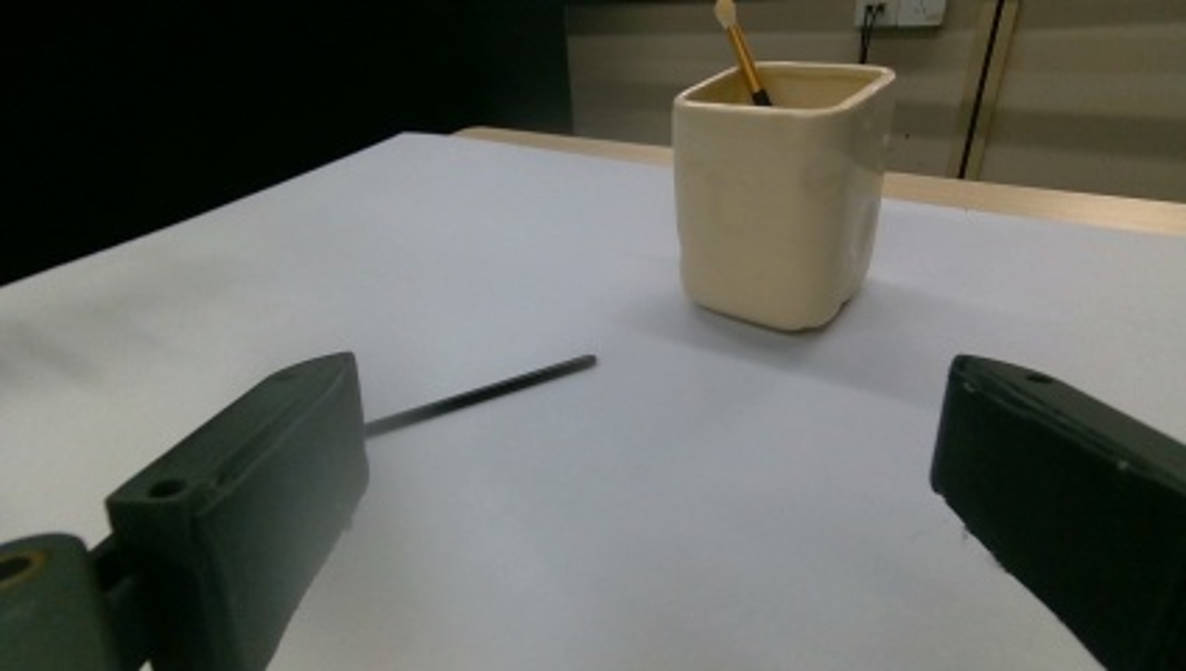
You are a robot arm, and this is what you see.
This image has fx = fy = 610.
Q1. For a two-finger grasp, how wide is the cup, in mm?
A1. The width of the cup is 95 millimeters.

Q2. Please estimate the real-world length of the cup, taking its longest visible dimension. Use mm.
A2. In the real world, the longest dimension of the cup is about 134 millimeters.

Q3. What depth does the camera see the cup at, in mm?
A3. Relative to the camera, the cup sits at a depth of 256 millimeters.

